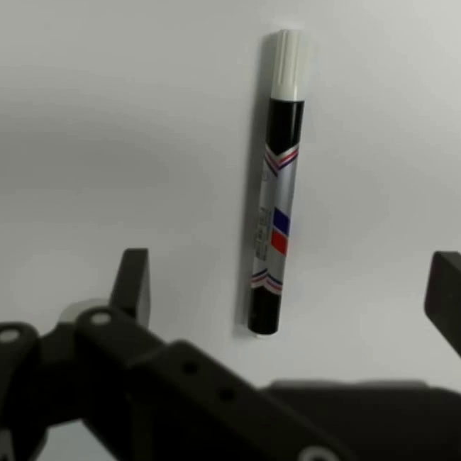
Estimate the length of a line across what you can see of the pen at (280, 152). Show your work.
Real size: about 14.5 cm
Edges: (260, 335), (294, 30)
Size in pixels = sqrt((294 - 260)^2 + (335 - 30)^2) = 307 px
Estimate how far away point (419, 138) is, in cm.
24.5
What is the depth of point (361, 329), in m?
0.279
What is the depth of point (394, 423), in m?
0.087
